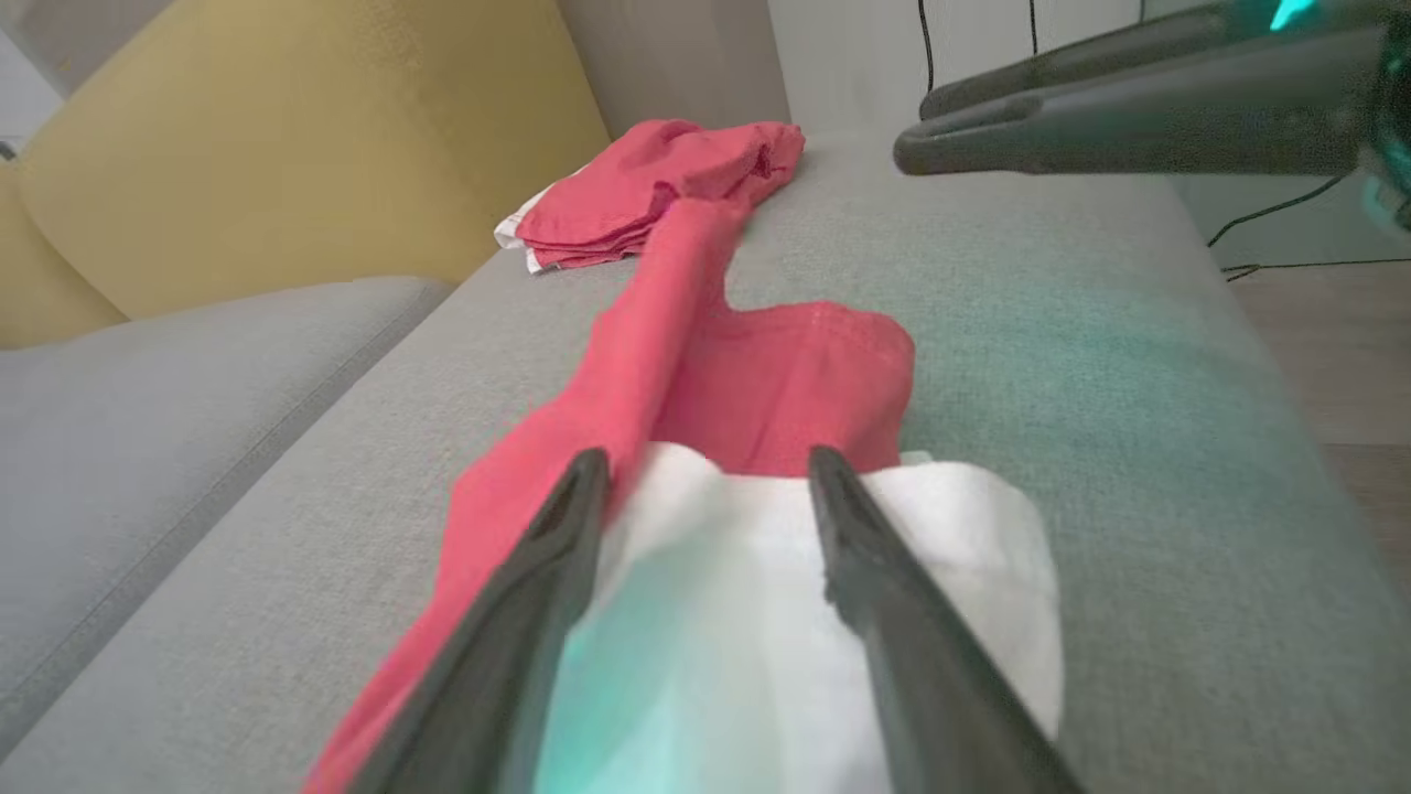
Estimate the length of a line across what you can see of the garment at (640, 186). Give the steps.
True span ≈ 21.0 cm
Endpoints: (500, 243), (793, 125)
Span in pixels = √((793 − 500)² + (243 − 125)²) = 316 px
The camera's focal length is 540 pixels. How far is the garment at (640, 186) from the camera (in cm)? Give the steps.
Depth = focal length × true span ÷ span in pixels = 540 × 21.0 ÷ 316 = 35.9 cm
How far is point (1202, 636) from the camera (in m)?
0.12
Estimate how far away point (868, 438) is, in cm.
13.6
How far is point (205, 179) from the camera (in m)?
0.67
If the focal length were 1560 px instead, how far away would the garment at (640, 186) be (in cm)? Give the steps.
Depth = focal length × true span ÷ span in pixels = 1560 × 21.0 ÷ 316 = 103.7 cm
